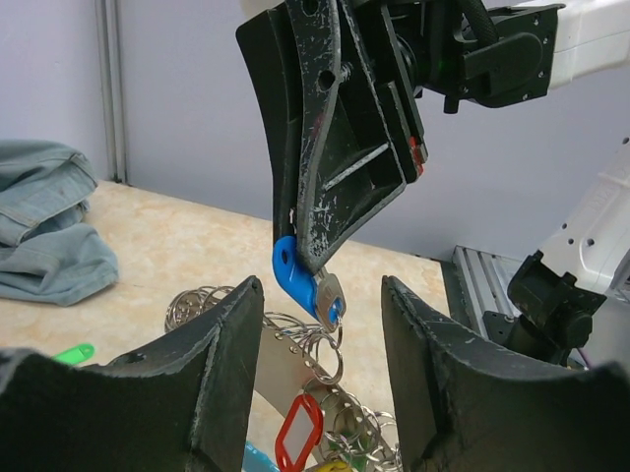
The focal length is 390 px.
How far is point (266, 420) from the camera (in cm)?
37.3
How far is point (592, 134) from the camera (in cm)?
64.6
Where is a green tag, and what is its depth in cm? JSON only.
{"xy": [77, 354], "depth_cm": 39.6}
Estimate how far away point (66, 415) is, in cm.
4.2
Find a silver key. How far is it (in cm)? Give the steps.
Position in the image: (331, 302)
Edge pixels: (329, 273), (331, 331)
Size in the image = √((331 - 329)² + (331 - 273)²) = 58 px
Real size ≈ 2.4 cm
Distance from the camera = focal length · real size / size in the image = 390 · 2.4 / 58 = 16.1 cm
